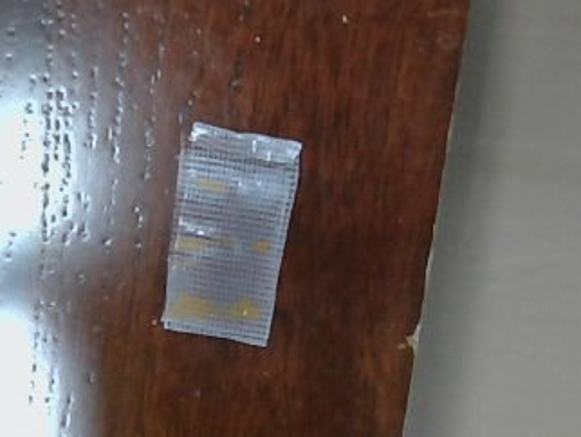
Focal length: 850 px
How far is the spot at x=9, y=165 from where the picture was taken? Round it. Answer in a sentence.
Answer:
Seen from the camera, the spot at x=9, y=165 lies at a depth of 23 cm.
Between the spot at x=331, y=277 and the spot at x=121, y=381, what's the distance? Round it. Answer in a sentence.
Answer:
The spot at x=121, y=381 lies at a distance from the spot at x=331, y=277 of about 7 cm.
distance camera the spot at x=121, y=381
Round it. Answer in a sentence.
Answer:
The spot at x=121, y=381 is at a depth of 25 cm.
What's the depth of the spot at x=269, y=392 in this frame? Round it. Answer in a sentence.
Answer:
The spot at x=269, y=392 appears at a camera distance of 25 cm.
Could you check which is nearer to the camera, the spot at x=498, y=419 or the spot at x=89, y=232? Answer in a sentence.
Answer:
Between the spot at x=498, y=419 and the spot at x=89, y=232, the one more in the foreground is the spot at x=89, y=232.
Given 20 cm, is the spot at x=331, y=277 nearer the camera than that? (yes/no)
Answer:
No.
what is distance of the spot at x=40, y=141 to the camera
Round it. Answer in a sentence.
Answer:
Measured from the camera, the spot at x=40, y=141 is 23 cm away.
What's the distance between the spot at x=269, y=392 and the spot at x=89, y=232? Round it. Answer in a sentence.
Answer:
The estimated distance from the spot at x=89, y=232 to the spot at x=269, y=392 is 7 cm.
